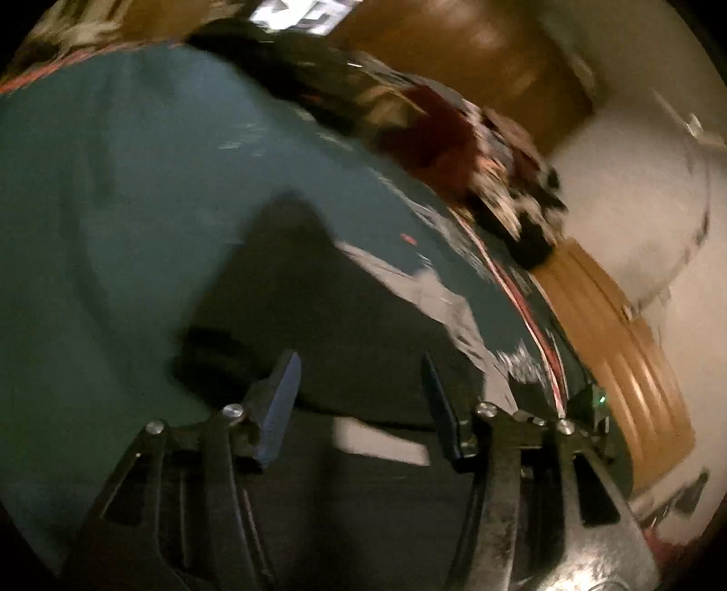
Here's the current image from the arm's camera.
How far off is the teal bedspread at [136, 191] from whoever took this picture?
6.9 inches
How far is the spot at pixel [393, 81] from where the picture was taken?
53.4 inches
Given the spot at pixel [543, 250] and the spot at pixel [207, 215], return the one closer to the camera.
the spot at pixel [207, 215]
